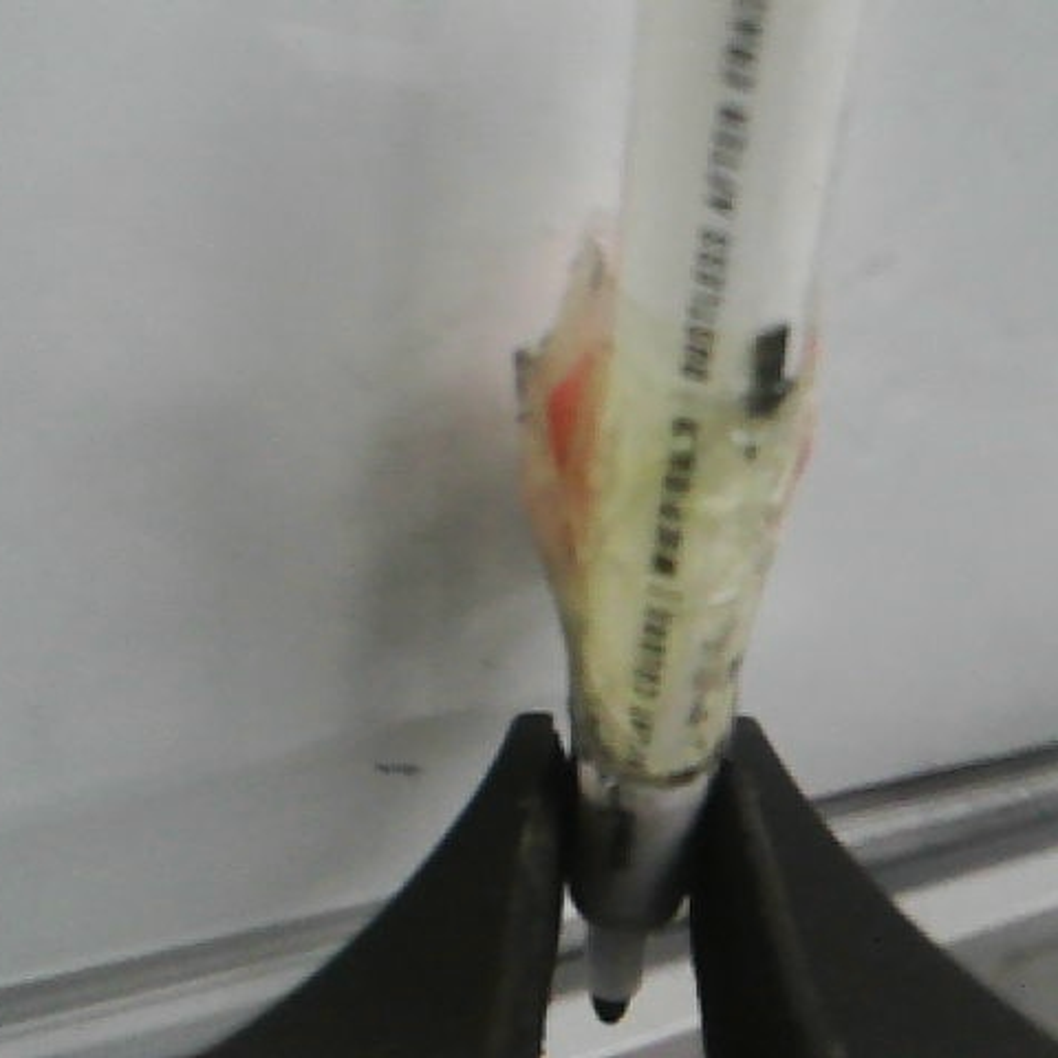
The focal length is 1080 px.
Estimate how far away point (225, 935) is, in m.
0.134
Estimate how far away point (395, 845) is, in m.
0.137
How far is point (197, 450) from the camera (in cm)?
9.6
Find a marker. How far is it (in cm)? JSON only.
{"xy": [668, 384], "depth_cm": 8.0}
